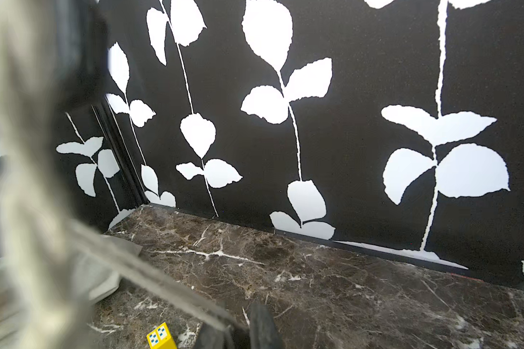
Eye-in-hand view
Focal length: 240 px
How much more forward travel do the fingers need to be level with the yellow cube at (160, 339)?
Approximately 0.145 m.
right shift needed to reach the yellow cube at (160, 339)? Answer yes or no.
No.
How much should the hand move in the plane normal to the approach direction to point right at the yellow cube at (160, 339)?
Left: 0.107 m, down: 0.257 m.
